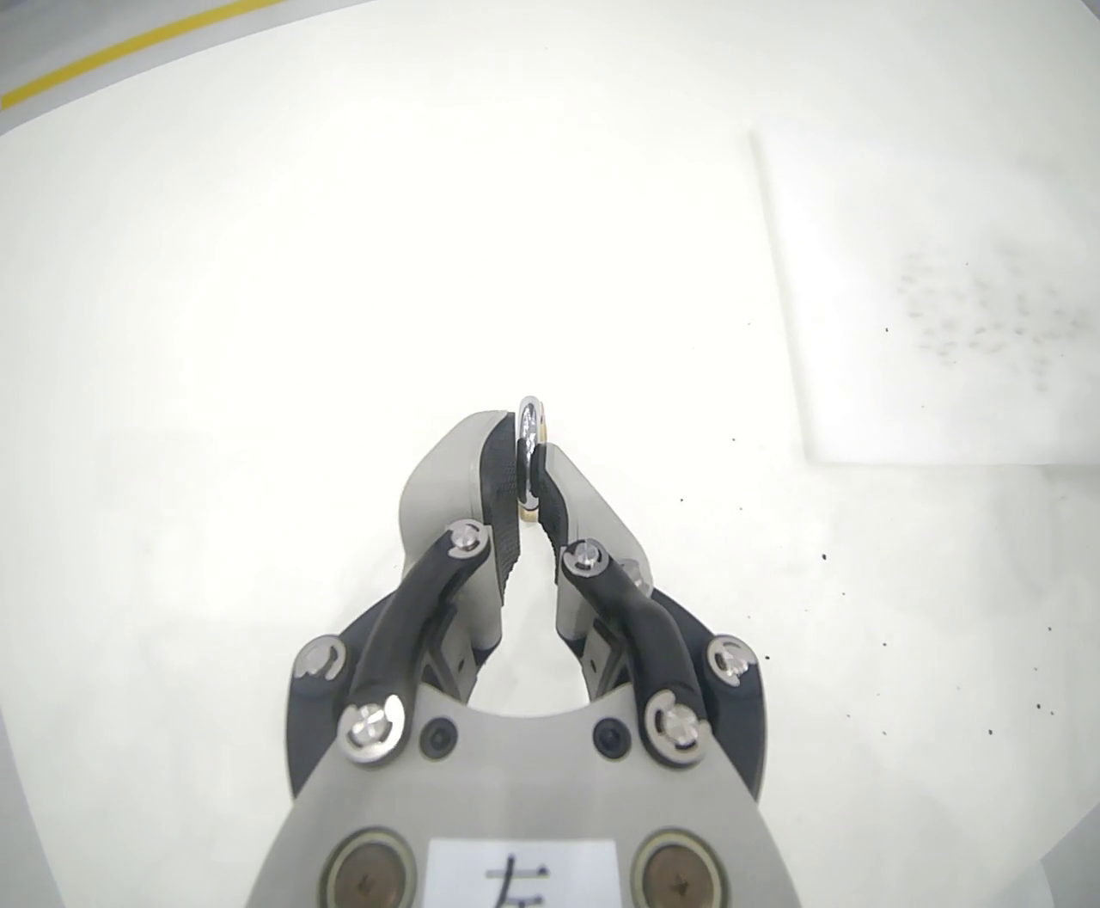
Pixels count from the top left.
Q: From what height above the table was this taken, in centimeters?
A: 18.3
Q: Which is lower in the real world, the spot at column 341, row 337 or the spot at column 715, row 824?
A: spot at column 341, row 337
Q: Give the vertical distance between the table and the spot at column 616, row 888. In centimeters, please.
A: 13.0
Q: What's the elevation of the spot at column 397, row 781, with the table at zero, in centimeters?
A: 12.0
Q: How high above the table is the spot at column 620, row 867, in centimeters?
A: 12.9
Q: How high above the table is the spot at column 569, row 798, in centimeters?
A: 12.3
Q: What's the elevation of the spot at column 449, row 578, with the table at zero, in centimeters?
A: 9.7
